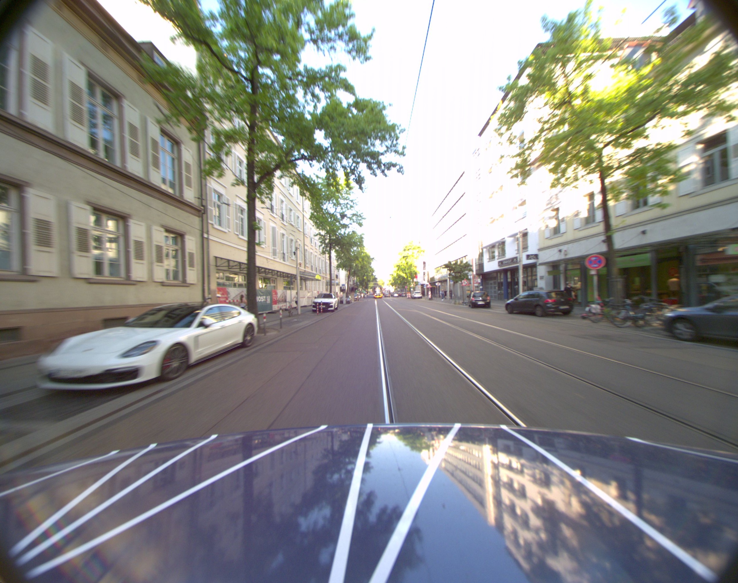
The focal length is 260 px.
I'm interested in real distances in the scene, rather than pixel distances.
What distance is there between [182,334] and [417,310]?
1830cm

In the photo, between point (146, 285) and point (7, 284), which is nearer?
point (7, 284)

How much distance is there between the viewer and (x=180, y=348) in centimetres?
527

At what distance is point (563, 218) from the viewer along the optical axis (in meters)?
18.6

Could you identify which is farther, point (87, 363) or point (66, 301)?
point (66, 301)

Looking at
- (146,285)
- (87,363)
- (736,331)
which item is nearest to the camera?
(87,363)

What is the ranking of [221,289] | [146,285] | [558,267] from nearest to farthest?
[146,285] < [221,289] < [558,267]

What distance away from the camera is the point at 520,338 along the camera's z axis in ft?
28.1

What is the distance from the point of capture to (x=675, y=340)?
295 inches

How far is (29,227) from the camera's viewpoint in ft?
22.8

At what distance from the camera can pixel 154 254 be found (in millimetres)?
10928

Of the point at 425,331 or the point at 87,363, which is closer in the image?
the point at 87,363

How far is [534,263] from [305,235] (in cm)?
2679

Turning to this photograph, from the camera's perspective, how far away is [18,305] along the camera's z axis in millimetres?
6757

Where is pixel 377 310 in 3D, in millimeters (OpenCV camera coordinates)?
(594, 1476, 23290)

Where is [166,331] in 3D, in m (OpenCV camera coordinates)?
(-5.40, 0.98, 6.85)

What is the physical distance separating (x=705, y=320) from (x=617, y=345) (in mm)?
1921

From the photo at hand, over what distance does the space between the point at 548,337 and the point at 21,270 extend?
1542 centimetres

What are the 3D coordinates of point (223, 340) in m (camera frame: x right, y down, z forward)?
(-3.84, 1.19, 6.76)

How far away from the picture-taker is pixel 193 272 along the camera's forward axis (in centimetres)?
1313

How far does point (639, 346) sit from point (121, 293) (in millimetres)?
16821

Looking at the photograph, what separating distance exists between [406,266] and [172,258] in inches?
2289

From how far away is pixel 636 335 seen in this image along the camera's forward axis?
8788mm
